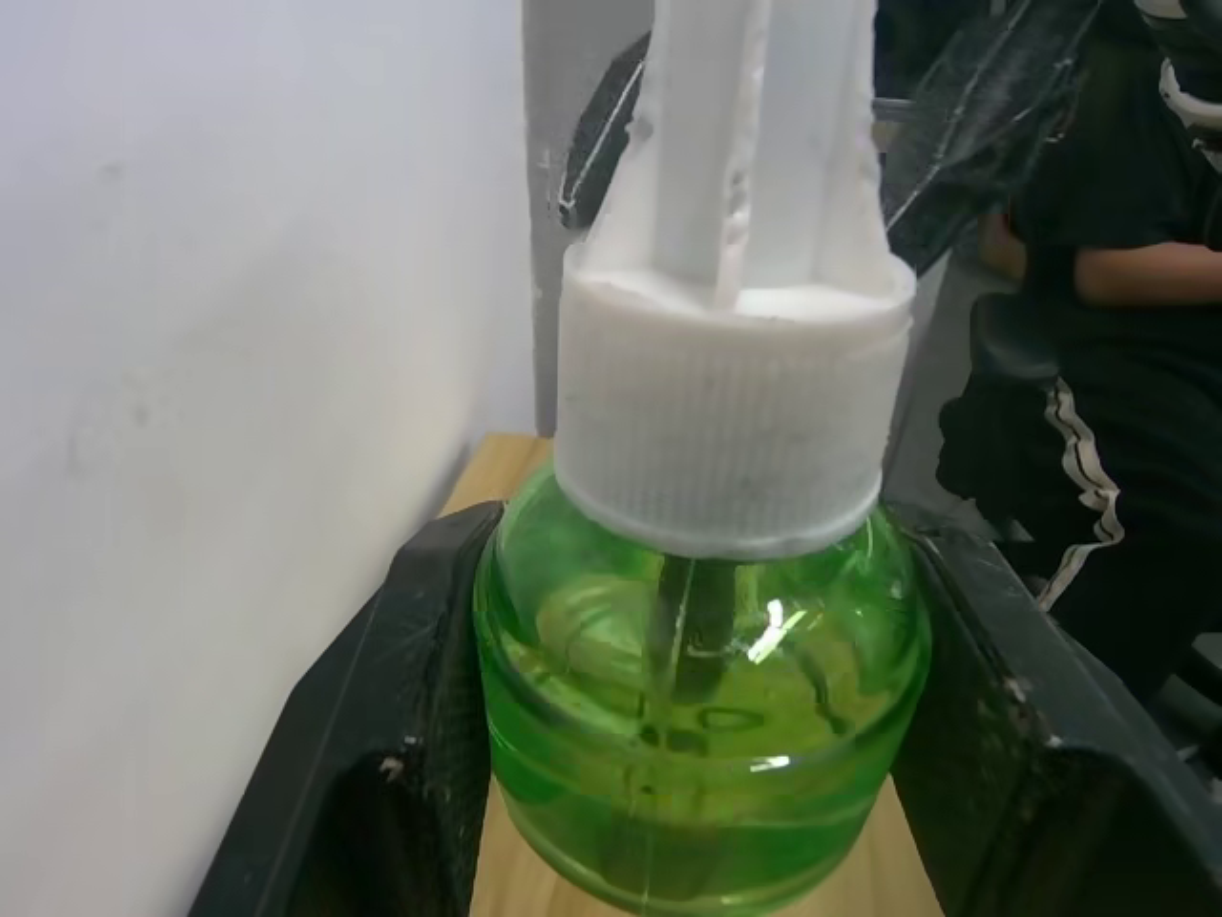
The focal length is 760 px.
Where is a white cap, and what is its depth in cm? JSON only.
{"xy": [736, 323], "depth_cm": 5.5}
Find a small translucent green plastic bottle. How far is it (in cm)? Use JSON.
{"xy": [646, 725], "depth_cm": 6.4}
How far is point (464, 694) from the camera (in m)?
0.068
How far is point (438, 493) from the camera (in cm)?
55.8
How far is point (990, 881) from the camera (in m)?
0.062
